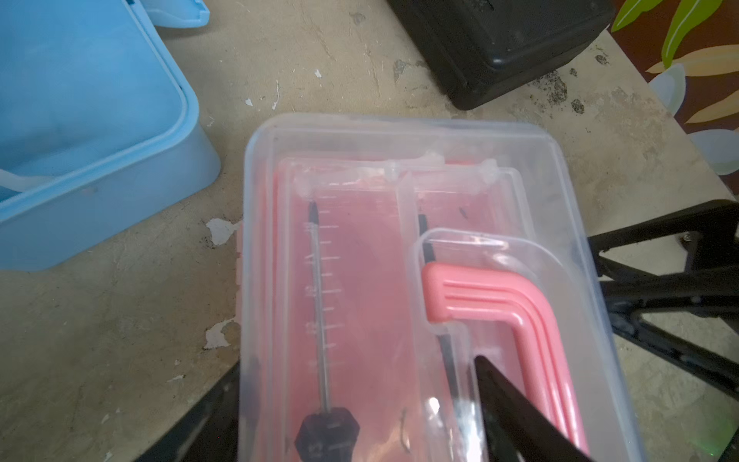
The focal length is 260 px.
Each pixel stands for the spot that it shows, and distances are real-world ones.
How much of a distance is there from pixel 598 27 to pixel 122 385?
0.508m

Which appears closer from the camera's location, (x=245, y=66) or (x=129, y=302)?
(x=129, y=302)

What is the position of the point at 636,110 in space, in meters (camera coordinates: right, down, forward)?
(0.355, -0.144, 0.338)

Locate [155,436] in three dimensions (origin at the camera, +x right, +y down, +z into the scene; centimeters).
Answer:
(-13.5, 12.5, 16.5)

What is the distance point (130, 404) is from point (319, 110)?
0.247 metres

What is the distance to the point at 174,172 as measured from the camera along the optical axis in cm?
16.7

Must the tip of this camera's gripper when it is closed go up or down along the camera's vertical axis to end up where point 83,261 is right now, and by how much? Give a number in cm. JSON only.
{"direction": "up", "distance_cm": 2.9}

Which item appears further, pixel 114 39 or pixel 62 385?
pixel 114 39

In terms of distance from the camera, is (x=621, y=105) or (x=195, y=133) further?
(x=621, y=105)

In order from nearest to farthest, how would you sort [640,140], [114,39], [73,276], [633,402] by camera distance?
[73,276] → [114,39] → [633,402] → [640,140]

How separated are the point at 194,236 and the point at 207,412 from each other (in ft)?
0.522

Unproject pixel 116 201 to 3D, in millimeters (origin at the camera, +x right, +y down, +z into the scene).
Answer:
(-154, -15, 159)

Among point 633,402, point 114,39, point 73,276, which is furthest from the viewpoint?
point 633,402

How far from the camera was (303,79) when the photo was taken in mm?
250

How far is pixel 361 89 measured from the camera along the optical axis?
259 millimetres

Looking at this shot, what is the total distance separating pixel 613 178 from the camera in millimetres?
299

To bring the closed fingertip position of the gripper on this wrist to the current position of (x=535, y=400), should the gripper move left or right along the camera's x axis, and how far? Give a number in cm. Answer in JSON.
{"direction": "right", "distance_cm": 5.7}

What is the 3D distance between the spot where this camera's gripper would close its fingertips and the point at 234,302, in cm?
13.6

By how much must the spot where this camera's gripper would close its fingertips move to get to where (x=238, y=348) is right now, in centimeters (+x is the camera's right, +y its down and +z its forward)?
(-9.2, 3.0, 8.9)

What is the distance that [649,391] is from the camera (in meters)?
0.247

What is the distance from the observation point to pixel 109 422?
6.38 inches

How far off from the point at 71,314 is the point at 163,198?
9.1 centimetres

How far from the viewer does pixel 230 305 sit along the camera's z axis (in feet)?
0.621

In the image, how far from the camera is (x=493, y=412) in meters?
0.083

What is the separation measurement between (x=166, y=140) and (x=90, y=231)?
0.086m

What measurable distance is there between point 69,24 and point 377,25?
27.6 cm

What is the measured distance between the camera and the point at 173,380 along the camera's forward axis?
0.567ft
